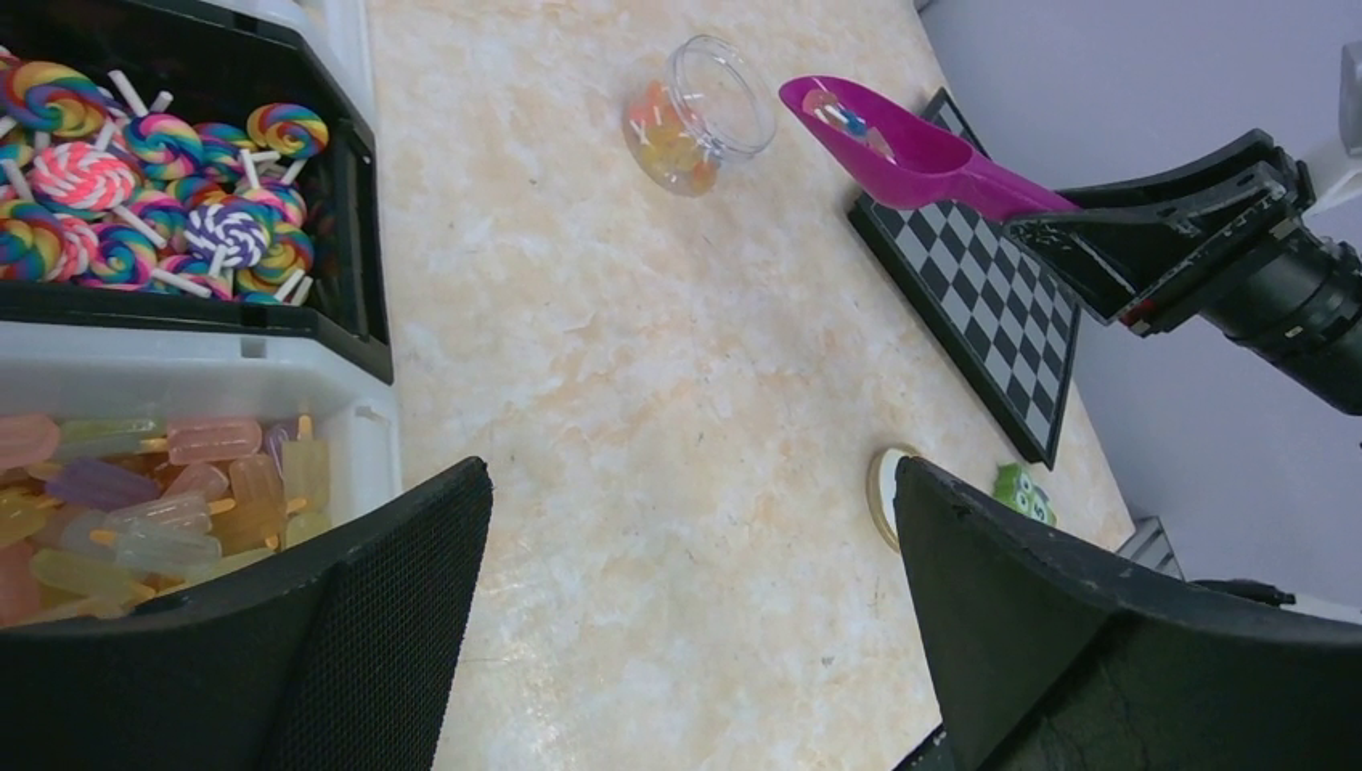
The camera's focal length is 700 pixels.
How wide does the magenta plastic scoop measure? Somewhere near 5 cm.
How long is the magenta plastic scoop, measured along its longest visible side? It's 15 cm long.
